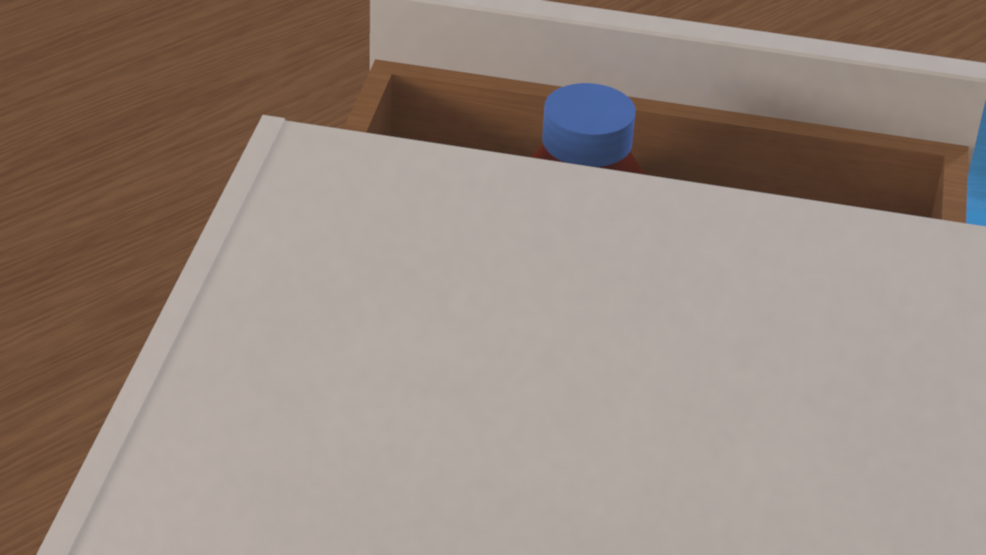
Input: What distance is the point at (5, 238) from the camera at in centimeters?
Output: 249.7 centimetres
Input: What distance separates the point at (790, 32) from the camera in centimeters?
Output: 294.3 centimetres
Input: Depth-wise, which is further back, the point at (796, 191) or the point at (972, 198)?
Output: The point at (972, 198)
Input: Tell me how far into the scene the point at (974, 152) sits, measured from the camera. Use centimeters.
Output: 116.5 centimetres
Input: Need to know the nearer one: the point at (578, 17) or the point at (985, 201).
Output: The point at (578, 17)
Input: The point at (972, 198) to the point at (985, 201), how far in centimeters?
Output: 0.7 centimetres
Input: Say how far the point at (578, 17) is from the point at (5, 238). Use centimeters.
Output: 188.6 centimetres
